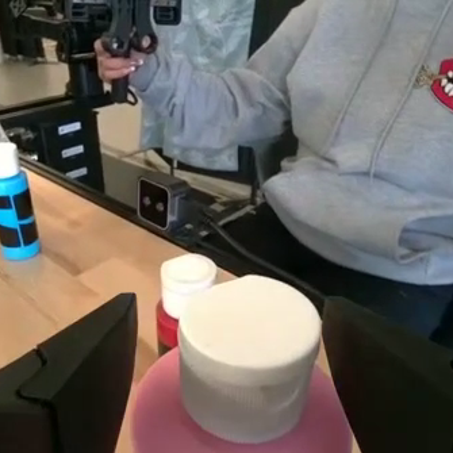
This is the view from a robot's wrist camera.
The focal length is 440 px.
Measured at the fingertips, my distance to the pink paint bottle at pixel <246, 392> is 26 millimeters.
